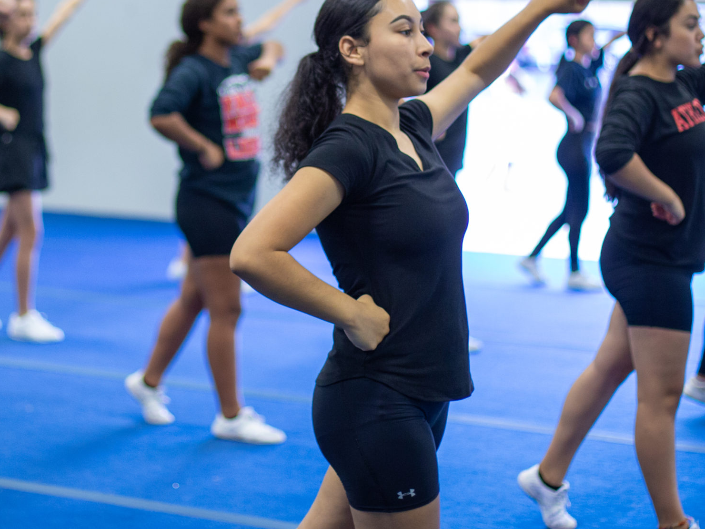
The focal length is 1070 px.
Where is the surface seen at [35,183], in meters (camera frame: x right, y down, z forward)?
(-1.70, -0.43, 5.70)

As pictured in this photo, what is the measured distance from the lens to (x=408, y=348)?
1.86 metres

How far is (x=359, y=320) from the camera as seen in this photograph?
1788 mm

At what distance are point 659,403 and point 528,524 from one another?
636 millimetres

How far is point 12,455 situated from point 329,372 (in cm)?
235

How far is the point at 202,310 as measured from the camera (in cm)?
438

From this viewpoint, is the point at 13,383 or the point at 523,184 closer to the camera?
the point at 13,383

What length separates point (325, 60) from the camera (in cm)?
201

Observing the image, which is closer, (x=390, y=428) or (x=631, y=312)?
(x=390, y=428)

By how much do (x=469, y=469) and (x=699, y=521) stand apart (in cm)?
80

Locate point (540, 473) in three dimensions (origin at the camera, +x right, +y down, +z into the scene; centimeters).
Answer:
(57, 63, 325)

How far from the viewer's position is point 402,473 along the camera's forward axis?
1.84m

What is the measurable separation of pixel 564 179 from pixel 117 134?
4122 mm

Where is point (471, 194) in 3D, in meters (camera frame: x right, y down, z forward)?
(1.00, -0.59, 8.99)

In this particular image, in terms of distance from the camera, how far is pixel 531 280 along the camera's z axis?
286 inches

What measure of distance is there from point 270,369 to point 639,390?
7.94ft

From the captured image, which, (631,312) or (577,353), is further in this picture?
(577,353)

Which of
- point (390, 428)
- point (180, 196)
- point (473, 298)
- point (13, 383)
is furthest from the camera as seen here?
point (473, 298)

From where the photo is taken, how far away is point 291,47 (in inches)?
359

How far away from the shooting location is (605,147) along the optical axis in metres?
2.93

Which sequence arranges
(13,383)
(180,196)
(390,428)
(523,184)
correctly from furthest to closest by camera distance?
1. (523,184)
2. (13,383)
3. (180,196)
4. (390,428)

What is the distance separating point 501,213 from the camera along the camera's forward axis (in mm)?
8884

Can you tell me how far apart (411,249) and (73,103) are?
8.85 meters
